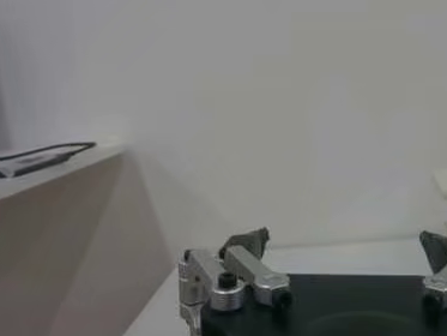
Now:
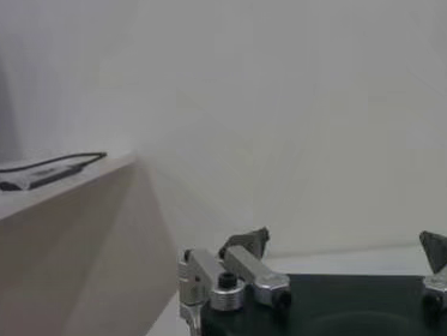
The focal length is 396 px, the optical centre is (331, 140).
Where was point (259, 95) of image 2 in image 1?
[249, 86]
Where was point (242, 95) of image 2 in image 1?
[233, 86]
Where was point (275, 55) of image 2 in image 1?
[265, 47]
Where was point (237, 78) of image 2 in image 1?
[228, 69]
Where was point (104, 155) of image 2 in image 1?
[93, 145]
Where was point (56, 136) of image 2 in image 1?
[46, 126]
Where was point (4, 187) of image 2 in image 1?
out of view
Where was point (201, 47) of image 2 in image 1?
[192, 38]
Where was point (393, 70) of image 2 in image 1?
[384, 62]
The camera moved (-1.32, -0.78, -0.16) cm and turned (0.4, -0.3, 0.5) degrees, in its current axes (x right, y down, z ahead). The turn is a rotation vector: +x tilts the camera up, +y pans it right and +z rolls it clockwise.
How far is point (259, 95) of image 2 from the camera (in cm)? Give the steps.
In image 1: (249, 86)
Lens distortion: small
Corrected for the turn = (249, 86) rotated by (-0.4, 0.3, -0.5) degrees = (251, 90)
Parallax in x = 251 - 259 = -8 px, too small to triangulate
Estimated depth ≈ 65.5 cm
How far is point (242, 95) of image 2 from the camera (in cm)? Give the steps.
In image 1: (233, 86)
Lens distortion: small
Corrected for the turn = (233, 86) rotated by (-0.4, 0.3, -0.5) degrees = (235, 90)
Parallax in x = 235 - 242 = -7 px, too small to triangulate
Estimated depth ≈ 65.5 cm
